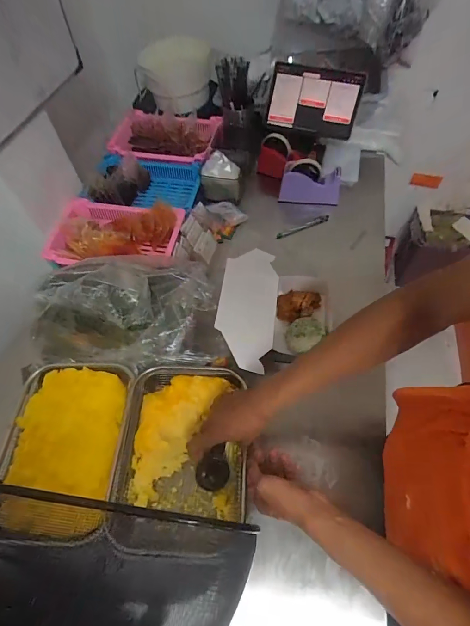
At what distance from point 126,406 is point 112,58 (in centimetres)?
90.6

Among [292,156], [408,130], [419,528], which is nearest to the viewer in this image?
[419,528]

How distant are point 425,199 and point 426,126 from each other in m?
0.346

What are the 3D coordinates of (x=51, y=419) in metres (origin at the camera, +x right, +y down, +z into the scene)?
(-0.323, 0.187, 0.613)

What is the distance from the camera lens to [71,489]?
54.2cm

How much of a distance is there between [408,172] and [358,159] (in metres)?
0.496

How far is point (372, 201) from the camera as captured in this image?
1.118 metres

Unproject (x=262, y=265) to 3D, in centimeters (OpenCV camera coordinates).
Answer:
(5.8, -10.2, 75.0)

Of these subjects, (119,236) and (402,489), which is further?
(119,236)

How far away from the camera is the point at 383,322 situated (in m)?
0.438

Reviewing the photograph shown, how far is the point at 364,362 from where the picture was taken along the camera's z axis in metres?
0.461

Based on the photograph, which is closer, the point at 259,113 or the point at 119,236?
the point at 119,236

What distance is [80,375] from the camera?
0.649 metres

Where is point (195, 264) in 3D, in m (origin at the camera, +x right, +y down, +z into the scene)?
(-0.075, -0.093, 0.672)

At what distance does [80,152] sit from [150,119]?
0.246m

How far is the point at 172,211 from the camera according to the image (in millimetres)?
831

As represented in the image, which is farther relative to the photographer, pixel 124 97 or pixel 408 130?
pixel 408 130

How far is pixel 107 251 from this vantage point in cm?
82.8

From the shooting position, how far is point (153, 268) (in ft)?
2.220

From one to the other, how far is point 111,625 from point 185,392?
32.9cm

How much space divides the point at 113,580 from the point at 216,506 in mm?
188

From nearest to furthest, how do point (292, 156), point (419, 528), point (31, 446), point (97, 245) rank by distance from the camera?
point (419, 528) < point (31, 446) < point (97, 245) < point (292, 156)

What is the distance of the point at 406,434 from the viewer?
0.467 meters
